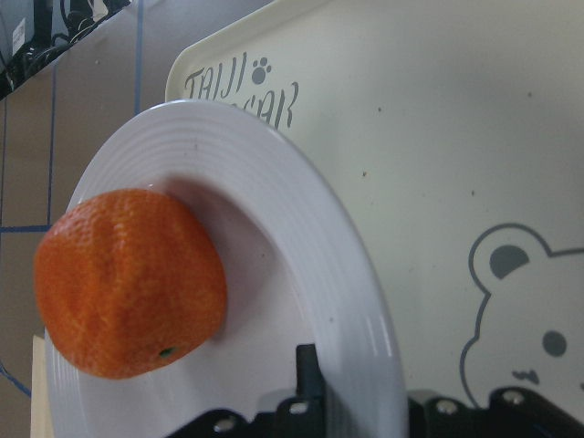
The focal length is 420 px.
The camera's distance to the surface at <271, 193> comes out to 13.4 cm.
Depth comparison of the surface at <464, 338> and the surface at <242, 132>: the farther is the surface at <464, 338>.
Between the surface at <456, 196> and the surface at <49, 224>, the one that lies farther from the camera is the surface at <49, 224>.
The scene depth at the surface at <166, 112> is 16.7 cm.
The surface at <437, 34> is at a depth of 21.7 cm.
